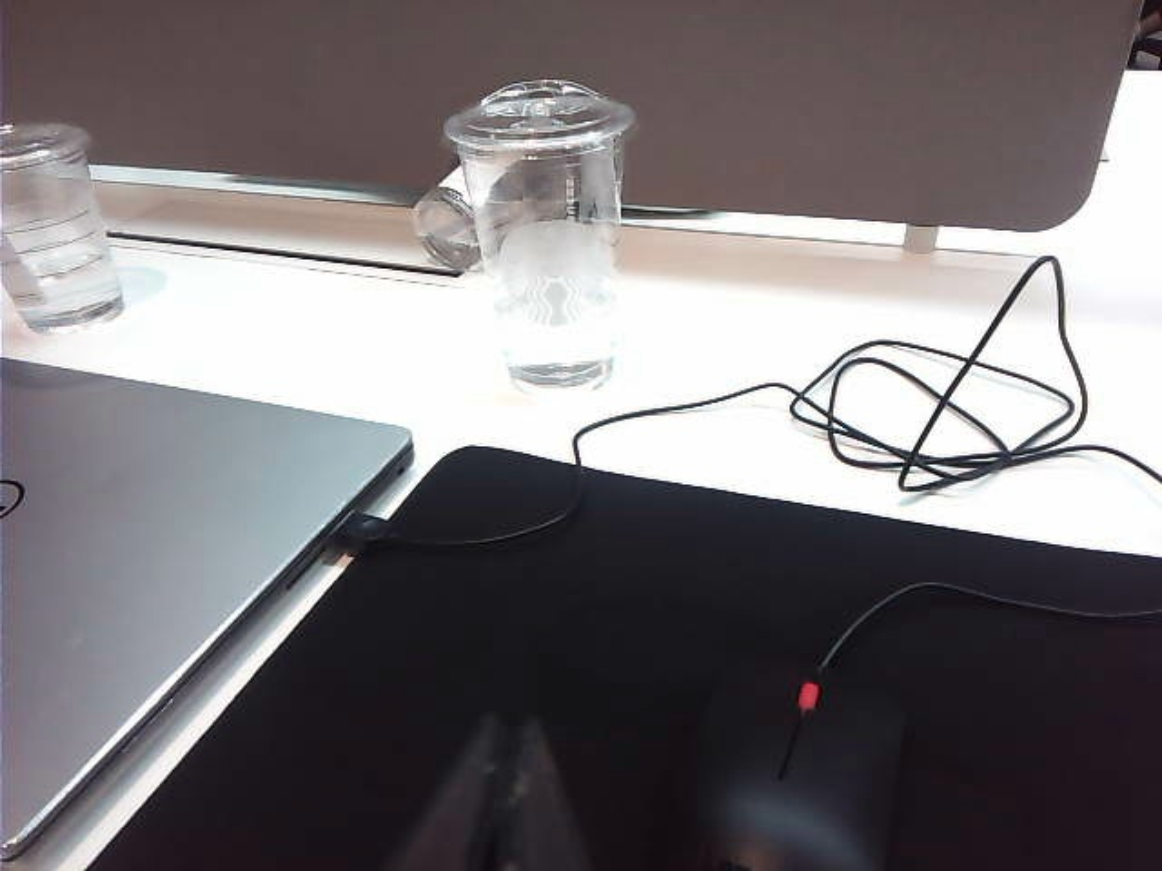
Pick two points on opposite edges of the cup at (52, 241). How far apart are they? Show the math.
Actual span ≈ 14.0 cm
Edges: (27, 123), (71, 329)
Span in the image = √((71 - 27)² + (329 - 123)²) = 211 px
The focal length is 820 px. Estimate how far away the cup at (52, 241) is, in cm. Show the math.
Distance from the camera = focal length × actual span / span in the image = 820 × 14.0 / 211 = 54.4 cm
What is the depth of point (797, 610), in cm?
31.4
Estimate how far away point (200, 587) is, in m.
0.322
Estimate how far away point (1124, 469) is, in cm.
38.8
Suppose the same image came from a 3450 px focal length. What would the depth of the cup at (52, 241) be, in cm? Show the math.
Distance from the camera = focal length × actual span / span in the image = 3450 × 14.0 / 211 = 228.9 cm
